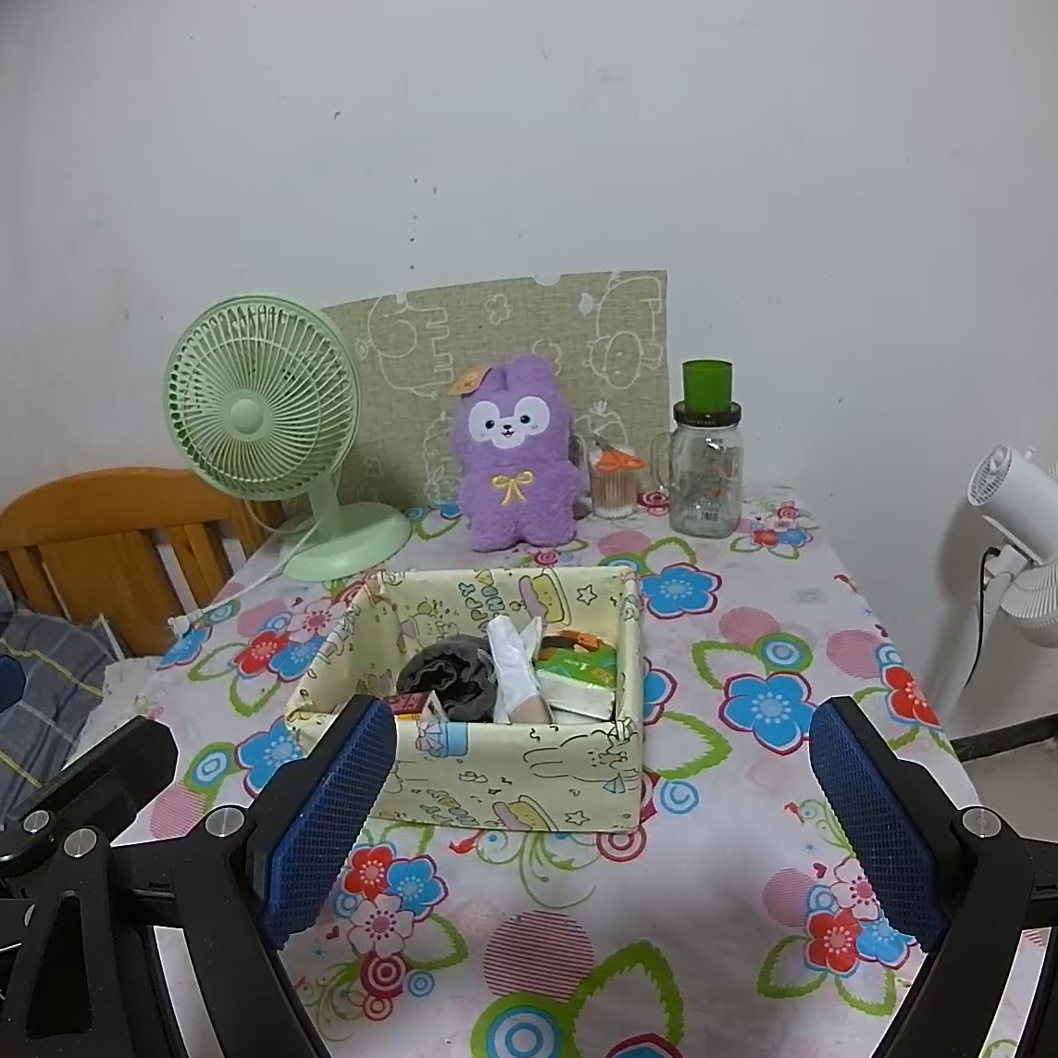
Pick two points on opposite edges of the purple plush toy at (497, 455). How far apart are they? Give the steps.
Physical size ≈ 12.2 cm
Opposite edges: (458, 460), (567, 447)
Size in pixels = √((567 − 458)² + (460 − 447)²) = 110 px
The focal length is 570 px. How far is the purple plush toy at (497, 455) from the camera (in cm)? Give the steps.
Distance = focal length × physical size ÷ size in pixels = 570 × 12.2 ÷ 110 = 63.2 cm
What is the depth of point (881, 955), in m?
0.215
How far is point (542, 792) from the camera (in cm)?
28.5
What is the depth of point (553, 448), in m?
0.614
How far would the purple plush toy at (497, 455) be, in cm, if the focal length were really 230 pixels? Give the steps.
Distance = focal length × physical size ÷ size in pixels = 230 × 12.2 ÷ 110 = 25.5 cm
